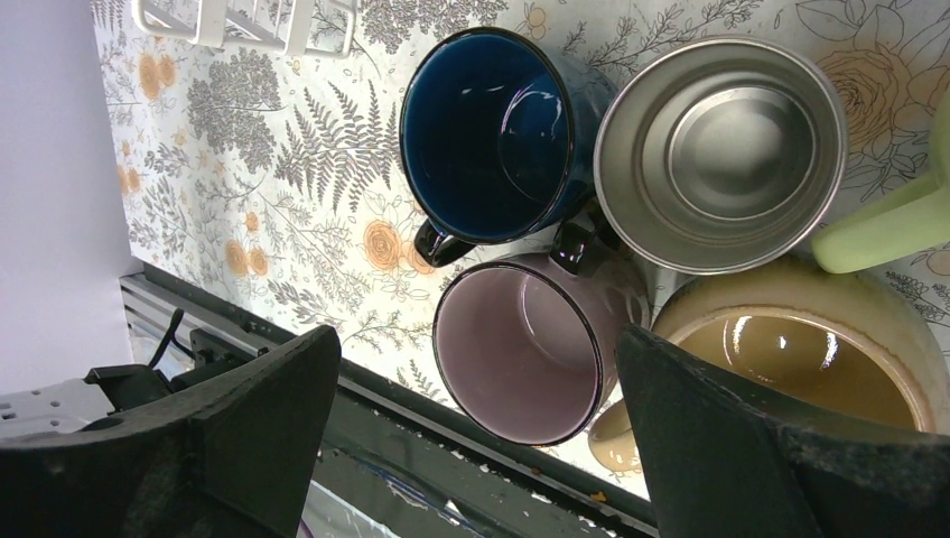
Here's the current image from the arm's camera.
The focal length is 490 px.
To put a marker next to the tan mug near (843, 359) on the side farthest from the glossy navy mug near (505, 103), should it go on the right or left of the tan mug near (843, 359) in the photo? right
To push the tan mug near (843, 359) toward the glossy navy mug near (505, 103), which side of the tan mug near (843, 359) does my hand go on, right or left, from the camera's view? right
